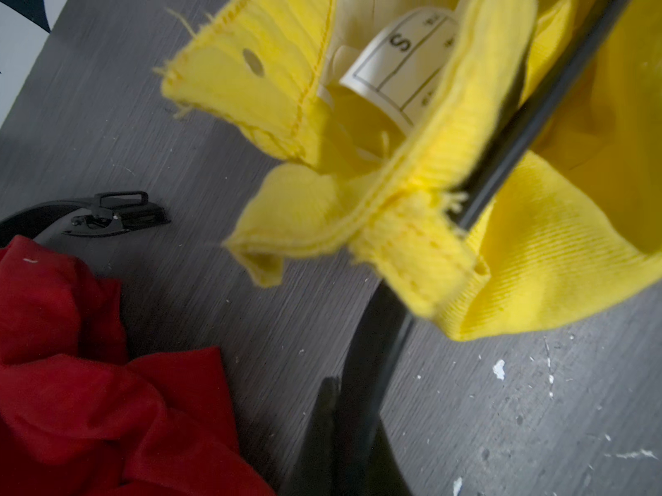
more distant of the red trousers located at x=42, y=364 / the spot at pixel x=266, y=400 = spot at pixel x=266, y=400
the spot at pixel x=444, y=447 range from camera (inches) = 7.0
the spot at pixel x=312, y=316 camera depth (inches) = 8.0
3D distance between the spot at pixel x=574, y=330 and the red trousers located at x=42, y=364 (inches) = 11.6
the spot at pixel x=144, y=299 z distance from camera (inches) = 9.5
